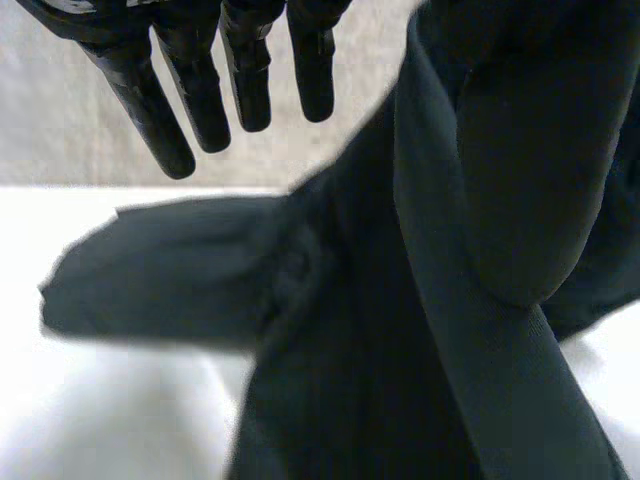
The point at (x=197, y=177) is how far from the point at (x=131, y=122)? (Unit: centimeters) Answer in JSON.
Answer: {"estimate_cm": 14.0}
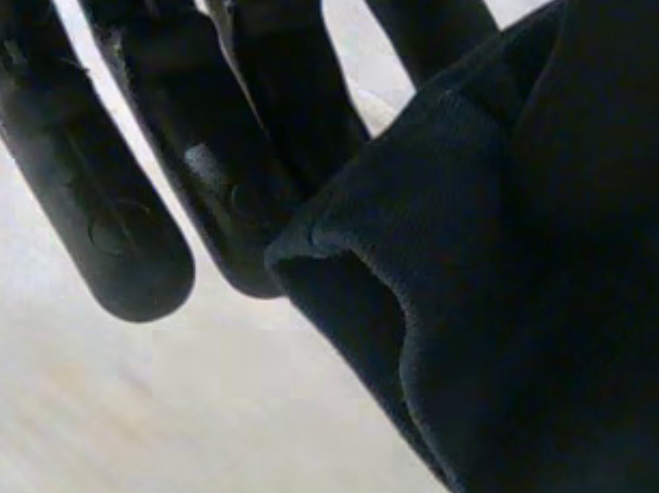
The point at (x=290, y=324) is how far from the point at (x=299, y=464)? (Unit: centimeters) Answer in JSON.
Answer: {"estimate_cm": 9.7}
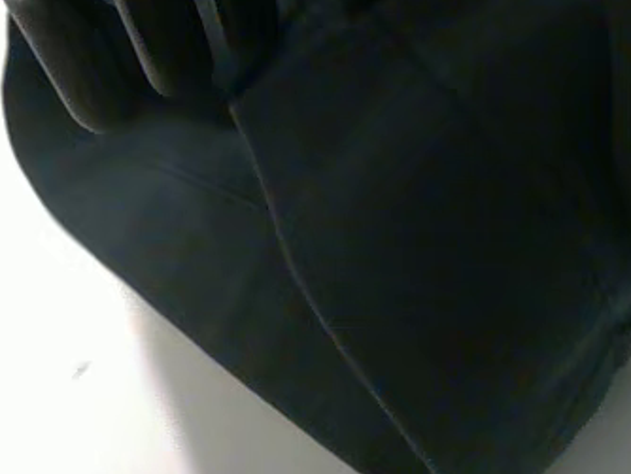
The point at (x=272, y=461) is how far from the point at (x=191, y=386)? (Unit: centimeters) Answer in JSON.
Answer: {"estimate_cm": 2.9}
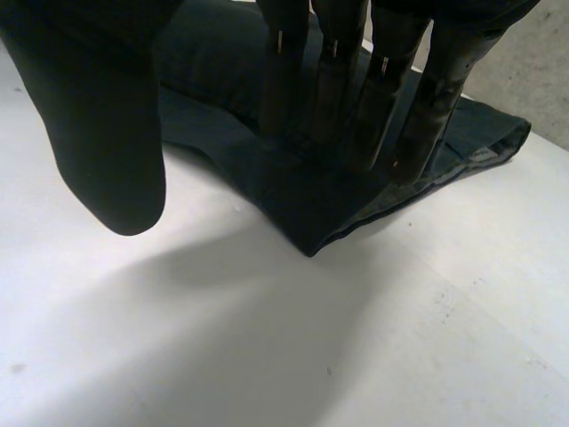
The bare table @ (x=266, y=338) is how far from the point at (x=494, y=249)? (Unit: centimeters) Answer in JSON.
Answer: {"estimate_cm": 18.2}
